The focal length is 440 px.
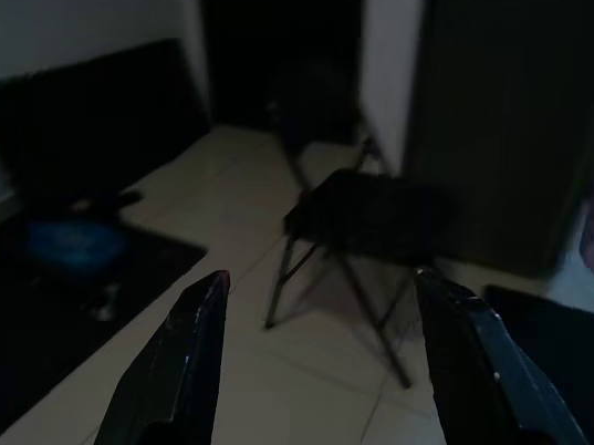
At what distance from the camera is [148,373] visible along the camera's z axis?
72 mm

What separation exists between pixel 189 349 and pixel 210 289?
0.061 ft

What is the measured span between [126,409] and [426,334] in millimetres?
71

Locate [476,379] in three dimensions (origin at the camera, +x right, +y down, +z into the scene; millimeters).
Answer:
(31, 27, 76)

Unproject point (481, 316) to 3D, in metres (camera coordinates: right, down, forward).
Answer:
(0.034, 0.017, 0.081)

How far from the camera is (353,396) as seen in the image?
3.260 feet

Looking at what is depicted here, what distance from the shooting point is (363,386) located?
1015 mm

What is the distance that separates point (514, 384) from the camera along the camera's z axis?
0.226ft

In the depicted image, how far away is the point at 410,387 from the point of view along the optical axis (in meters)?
1.01

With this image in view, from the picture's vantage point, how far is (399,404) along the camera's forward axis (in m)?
0.97

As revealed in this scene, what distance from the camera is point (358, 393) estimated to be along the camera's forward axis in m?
1.00

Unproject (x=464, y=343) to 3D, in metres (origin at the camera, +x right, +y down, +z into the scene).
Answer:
(0.031, 0.022, 0.080)

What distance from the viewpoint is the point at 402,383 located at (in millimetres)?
1022

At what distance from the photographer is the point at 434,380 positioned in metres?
0.10
